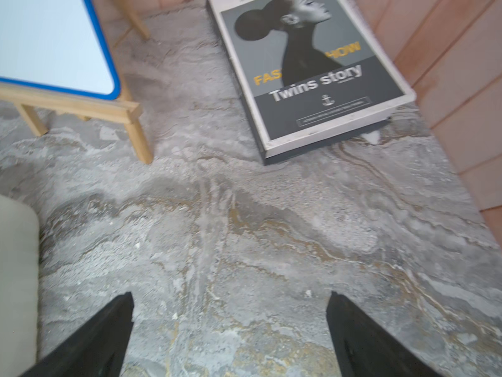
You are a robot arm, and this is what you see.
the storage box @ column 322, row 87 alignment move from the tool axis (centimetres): 10.6 to the right, 7.4 up
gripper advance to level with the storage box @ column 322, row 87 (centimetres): 21.1
